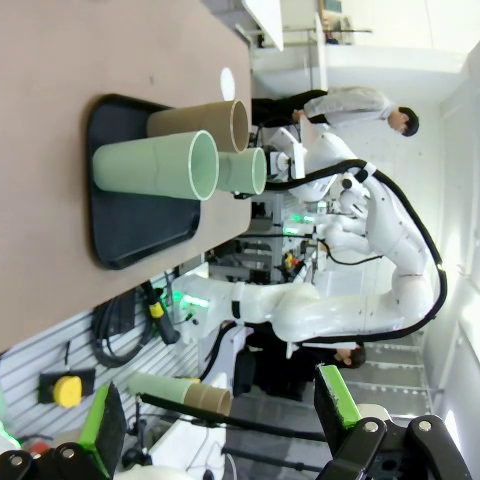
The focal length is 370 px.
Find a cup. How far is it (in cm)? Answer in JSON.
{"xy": [223, 119], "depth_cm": 53.0}
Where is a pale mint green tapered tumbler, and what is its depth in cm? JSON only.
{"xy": [172, 165], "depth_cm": 41.6}
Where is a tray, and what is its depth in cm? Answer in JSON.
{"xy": [134, 227], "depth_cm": 59.5}
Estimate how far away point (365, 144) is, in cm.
477.8
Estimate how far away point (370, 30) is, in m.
3.515
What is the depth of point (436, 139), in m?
4.318
